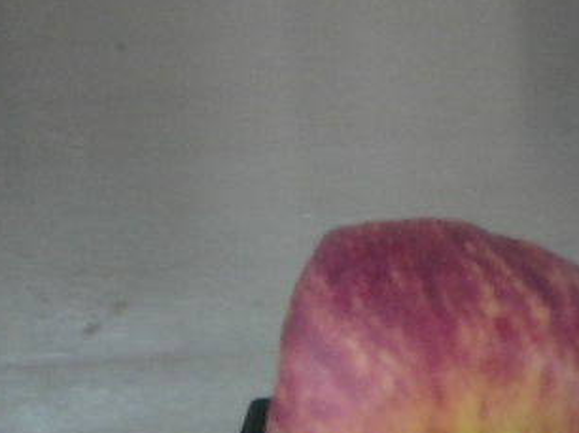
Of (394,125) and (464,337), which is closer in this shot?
(464,337)

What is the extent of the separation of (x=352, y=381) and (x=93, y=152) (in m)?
0.21

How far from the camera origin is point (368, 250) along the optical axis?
0.13 m

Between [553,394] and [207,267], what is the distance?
0.682 ft

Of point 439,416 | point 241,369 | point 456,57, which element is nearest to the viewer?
point 439,416

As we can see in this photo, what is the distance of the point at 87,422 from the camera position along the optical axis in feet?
1.06

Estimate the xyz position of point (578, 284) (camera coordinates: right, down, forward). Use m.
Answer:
(0.042, 0.010, 0.126)

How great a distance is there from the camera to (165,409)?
1.050 ft

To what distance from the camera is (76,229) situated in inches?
12.18

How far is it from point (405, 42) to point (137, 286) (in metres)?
0.12

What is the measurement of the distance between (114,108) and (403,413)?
21.3cm

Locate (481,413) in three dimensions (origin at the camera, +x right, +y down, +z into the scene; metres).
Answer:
(0.024, 0.024, 0.108)

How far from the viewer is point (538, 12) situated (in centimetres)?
28.4

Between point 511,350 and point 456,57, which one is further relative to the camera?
point 456,57

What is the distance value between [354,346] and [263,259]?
192mm

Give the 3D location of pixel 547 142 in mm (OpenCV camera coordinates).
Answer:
(88, -25, 292)

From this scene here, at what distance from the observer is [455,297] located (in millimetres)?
116

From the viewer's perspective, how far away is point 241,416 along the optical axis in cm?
31.9

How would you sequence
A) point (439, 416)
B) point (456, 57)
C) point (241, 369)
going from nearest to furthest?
point (439, 416), point (456, 57), point (241, 369)

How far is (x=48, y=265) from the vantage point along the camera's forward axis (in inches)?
12.30

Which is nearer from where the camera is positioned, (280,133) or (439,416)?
(439,416)

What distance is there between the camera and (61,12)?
0.29m

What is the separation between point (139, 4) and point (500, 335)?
0.701ft
